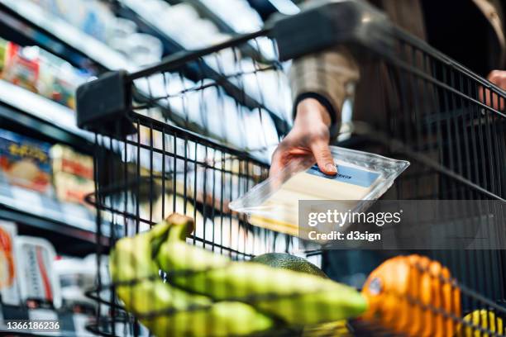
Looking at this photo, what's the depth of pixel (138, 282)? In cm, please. Around 87.6 cm
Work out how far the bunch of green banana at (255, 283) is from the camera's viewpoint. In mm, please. Around 843 mm
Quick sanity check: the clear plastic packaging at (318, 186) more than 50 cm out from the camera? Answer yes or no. Yes
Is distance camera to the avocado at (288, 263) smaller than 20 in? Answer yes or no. No
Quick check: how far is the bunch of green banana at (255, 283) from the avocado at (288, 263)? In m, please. Around 0.146 m
